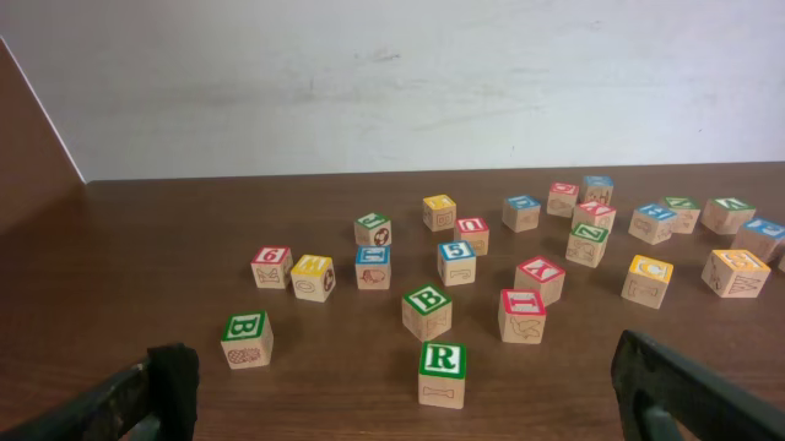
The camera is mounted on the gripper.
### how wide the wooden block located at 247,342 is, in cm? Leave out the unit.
3.7

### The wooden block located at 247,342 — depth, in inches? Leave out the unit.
11.6

